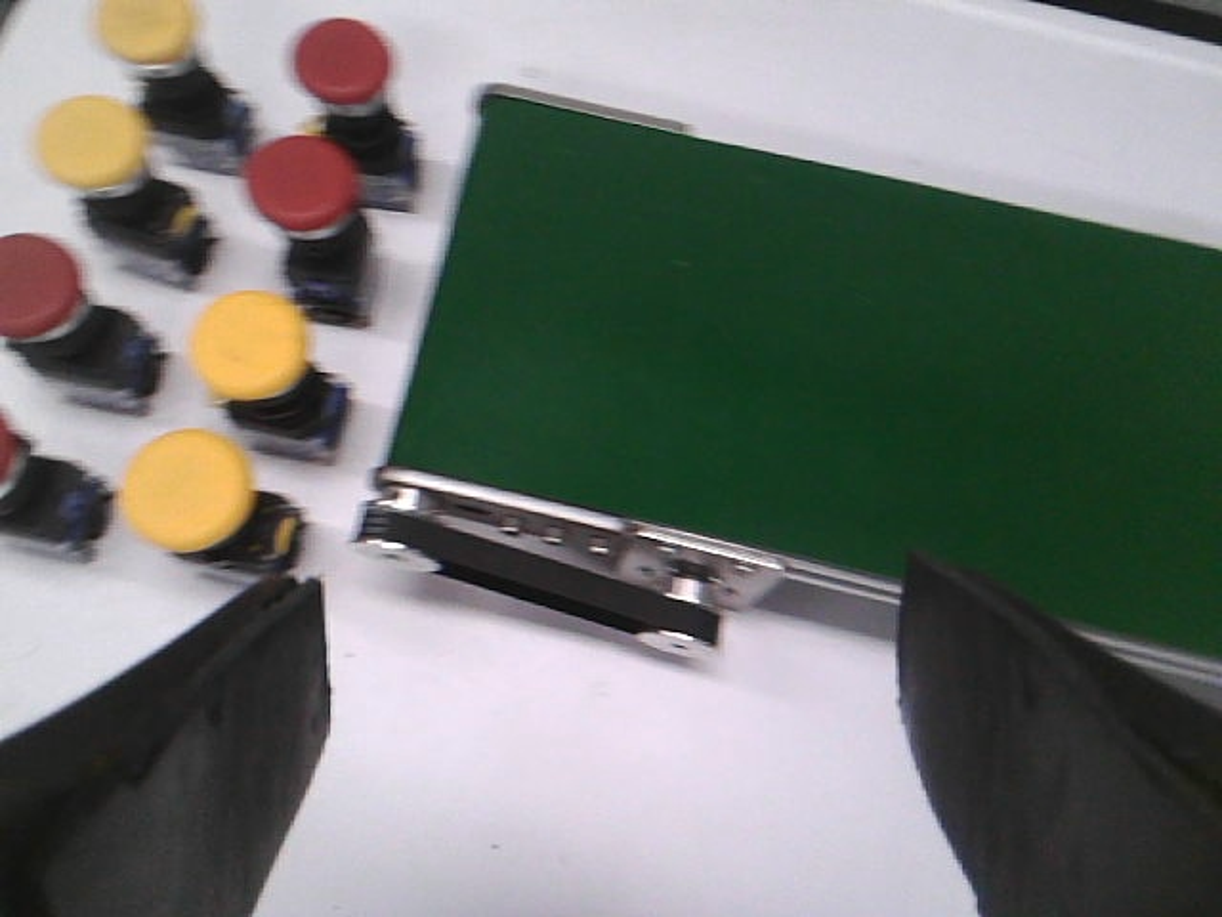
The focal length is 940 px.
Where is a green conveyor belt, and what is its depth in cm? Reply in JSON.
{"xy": [799, 358], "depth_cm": 32.1}
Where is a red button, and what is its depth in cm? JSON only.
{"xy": [41, 276], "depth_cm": 30.7}
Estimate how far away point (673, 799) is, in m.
0.335
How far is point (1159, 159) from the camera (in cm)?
45.4
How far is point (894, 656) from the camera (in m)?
0.360
